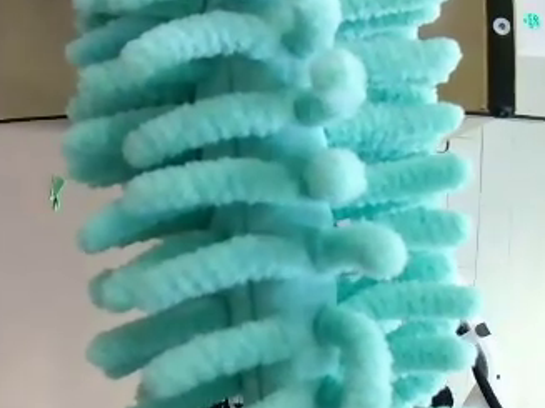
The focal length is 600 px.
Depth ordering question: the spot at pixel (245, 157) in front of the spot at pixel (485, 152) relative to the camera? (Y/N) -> Y.
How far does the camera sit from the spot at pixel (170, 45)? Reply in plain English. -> The picture puts the spot at pixel (170, 45) at a depth of 8.4 centimetres.
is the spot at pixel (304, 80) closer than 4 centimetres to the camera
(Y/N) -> N.
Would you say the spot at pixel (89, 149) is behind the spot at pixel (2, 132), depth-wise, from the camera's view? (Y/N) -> N.
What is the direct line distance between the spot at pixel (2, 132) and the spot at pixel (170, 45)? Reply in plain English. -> The distance of the spot at pixel (2, 132) from the spot at pixel (170, 45) is about 43.6 centimetres.
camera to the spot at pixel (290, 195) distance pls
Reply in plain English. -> From the lens, the spot at pixel (290, 195) is about 8.5 centimetres away.
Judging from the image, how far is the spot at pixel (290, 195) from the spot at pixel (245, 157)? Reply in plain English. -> The segment joining the spot at pixel (290, 195) and the spot at pixel (245, 157) has a length of 0.9 centimetres.
